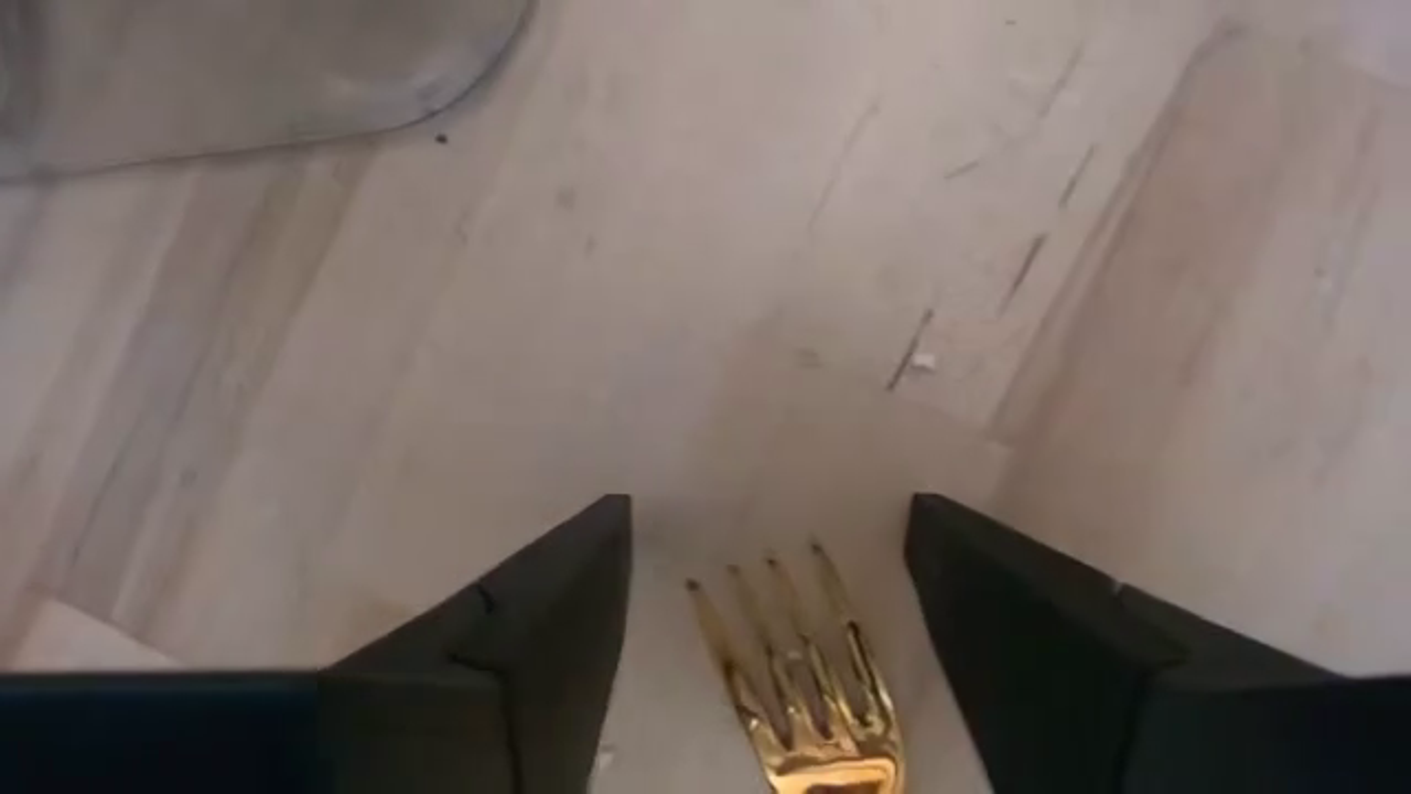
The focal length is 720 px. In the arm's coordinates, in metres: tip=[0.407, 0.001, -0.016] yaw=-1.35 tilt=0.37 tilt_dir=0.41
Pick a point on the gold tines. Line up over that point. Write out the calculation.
Gold tines: pixel (810, 671)
Going straight down, the gripper lands at: (777, 527)
Offset right in the image: about 0.004 m
Offset up in the image: about -0.019 m
Image right, in the arm's axes = (cos(yaw), sin(yaw)) = (cos(-1.35), sin(-1.35)) = (0.219, -0.976)
Image up, in the arm's axes = (-sin(yaw), cos(yaw)) = (0.976, 0.219)
Move = offset right * image right + offset up * image up = 0.004 * (0.219, -0.976) + (-0.019) * (0.976, 0.219) = (-0.018, -0.008) m
Target = tip + move = (0.407, 0.001) + (-0.018, -0.008) = (0.389, -0.007) m
Length of the move = sqrt((-0.018)^2 + (-0.008)^2) = 0.01970 m
Lined up before the move (within 0.02 m)? 0.01970 < 0.02, so yes
